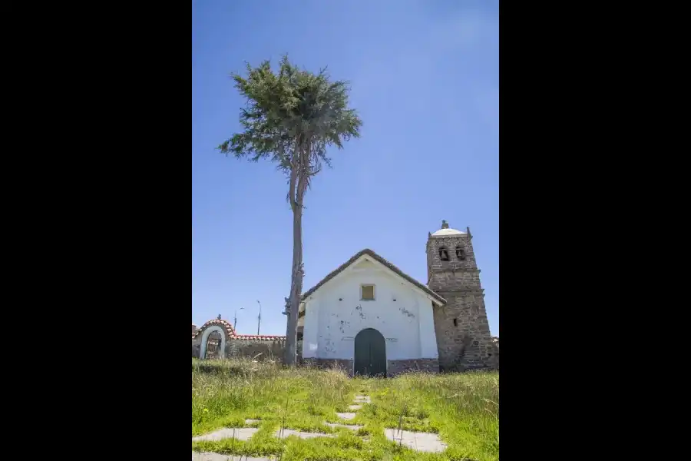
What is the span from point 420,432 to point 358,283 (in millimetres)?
14754

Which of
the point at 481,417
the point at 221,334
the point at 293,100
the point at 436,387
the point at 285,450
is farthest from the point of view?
the point at 221,334

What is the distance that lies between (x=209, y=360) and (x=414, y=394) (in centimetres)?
826

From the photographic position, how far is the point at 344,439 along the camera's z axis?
413cm

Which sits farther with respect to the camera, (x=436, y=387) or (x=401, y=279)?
(x=401, y=279)

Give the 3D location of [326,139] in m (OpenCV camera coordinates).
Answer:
(-0.86, -4.17, 17.75)

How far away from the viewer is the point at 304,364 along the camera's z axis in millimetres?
16766

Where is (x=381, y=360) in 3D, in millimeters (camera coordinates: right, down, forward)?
(1721, 6142, 18281)

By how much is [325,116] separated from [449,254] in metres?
10.6

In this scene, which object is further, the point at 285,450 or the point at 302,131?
the point at 302,131

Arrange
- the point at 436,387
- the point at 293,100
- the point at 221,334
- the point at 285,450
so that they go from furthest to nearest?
the point at 221,334
the point at 293,100
the point at 436,387
the point at 285,450

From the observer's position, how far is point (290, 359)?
14688mm

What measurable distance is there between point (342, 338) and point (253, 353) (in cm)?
426

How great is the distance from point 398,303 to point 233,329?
27.5 feet

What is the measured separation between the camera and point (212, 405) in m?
5.39

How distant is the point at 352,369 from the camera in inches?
691

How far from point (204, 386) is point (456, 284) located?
1690 centimetres

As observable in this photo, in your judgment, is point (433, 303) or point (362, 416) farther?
point (433, 303)

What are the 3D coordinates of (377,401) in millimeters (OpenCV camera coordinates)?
(589, 3159, 7164)

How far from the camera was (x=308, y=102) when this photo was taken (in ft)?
54.5

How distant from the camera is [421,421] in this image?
5.45m

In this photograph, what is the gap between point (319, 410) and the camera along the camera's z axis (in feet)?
18.7

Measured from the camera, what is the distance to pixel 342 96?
16.7 metres
